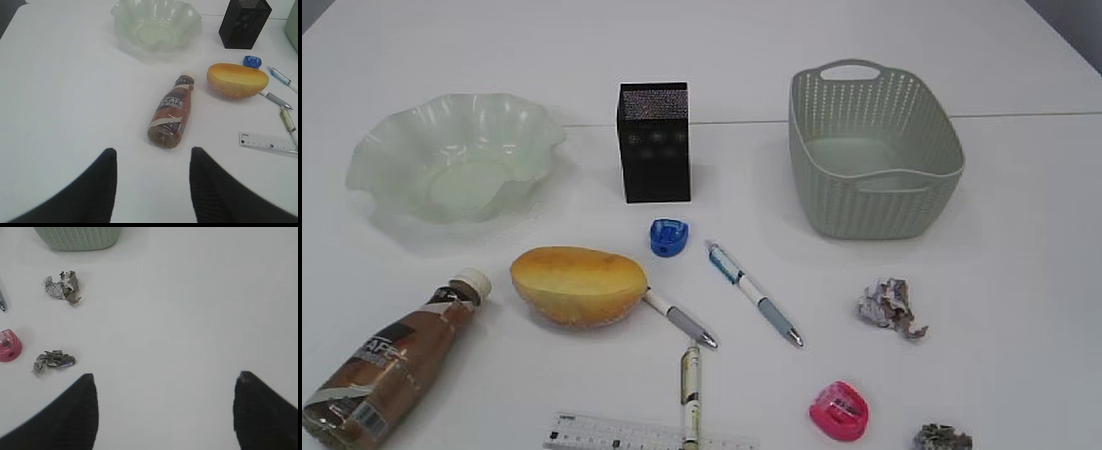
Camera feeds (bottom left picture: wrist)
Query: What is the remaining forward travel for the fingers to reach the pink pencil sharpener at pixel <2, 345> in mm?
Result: 233
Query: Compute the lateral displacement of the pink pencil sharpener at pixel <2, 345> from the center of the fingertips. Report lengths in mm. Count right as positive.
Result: -201
